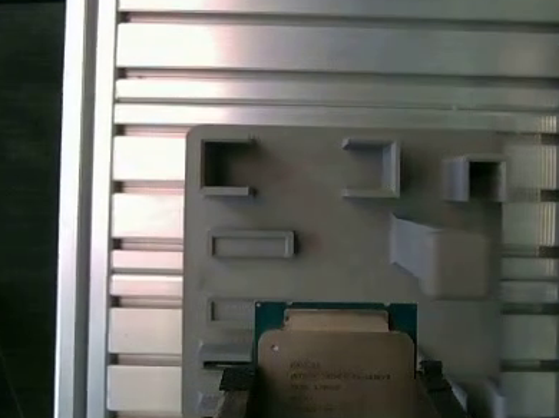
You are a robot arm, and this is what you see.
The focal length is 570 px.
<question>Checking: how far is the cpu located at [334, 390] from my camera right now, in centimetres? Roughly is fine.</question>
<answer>16</answer>
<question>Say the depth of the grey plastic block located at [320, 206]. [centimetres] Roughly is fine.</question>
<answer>39</answer>
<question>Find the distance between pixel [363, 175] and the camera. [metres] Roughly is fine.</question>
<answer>0.39</answer>
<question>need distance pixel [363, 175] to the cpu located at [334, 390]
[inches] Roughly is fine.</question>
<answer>10</answer>
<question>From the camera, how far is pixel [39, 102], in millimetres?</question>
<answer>1267</answer>
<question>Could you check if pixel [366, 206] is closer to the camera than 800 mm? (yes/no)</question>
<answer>Yes.</answer>
